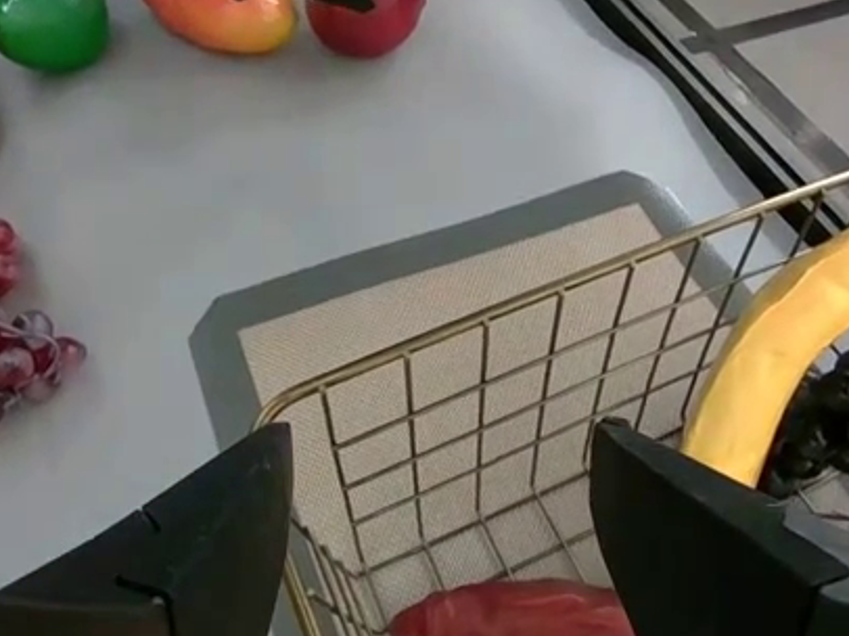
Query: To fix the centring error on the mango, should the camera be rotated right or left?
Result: left
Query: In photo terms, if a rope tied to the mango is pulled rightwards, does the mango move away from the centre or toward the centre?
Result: toward the centre
